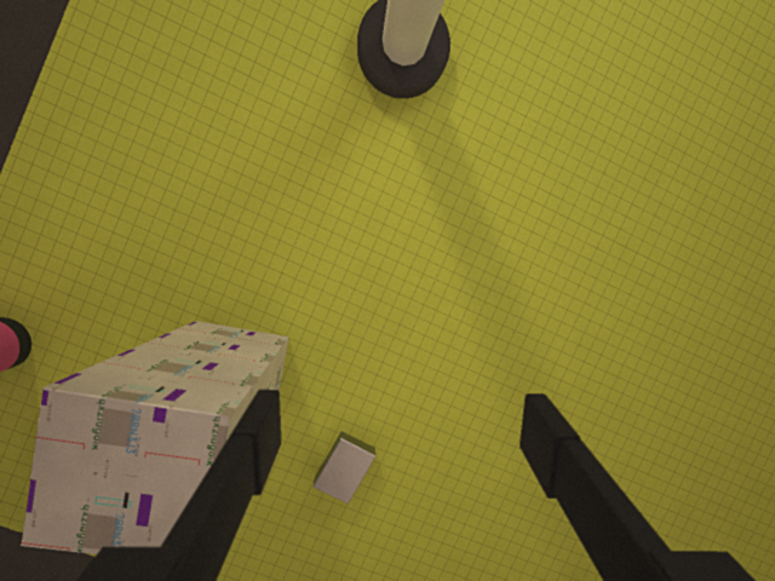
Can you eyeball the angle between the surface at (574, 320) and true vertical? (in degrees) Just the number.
90
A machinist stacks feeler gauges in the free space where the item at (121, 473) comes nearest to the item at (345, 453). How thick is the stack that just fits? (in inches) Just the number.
2.7
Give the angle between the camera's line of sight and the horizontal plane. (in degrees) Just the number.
83
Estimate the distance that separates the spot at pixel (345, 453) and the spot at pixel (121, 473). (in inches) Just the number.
9.3
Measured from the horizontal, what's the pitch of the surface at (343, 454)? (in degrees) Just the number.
0
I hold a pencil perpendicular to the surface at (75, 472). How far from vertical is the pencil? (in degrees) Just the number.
0
